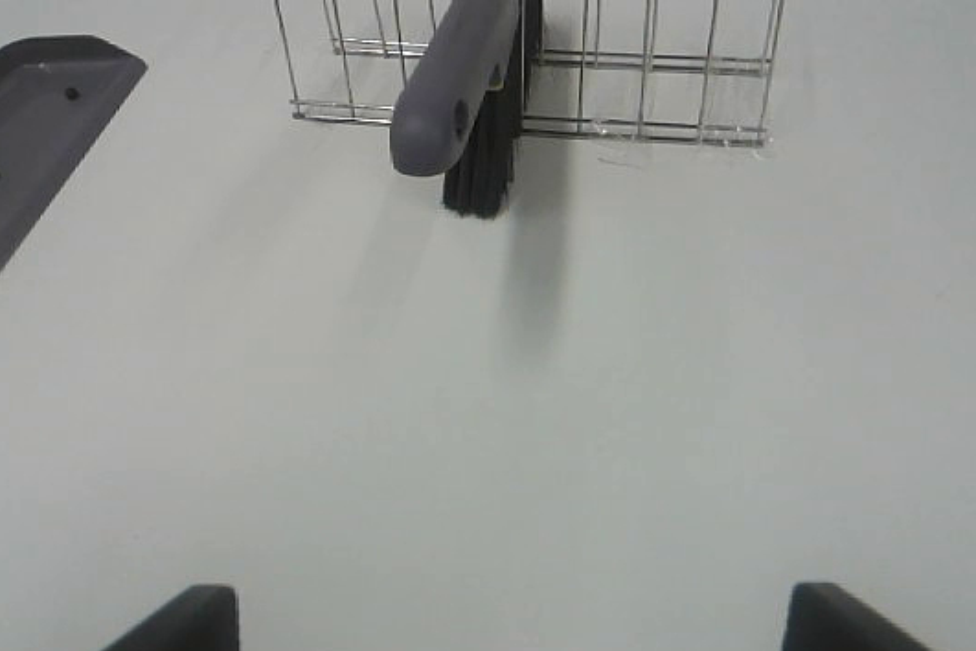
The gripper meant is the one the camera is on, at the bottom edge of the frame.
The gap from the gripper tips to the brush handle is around 325 millimeters.
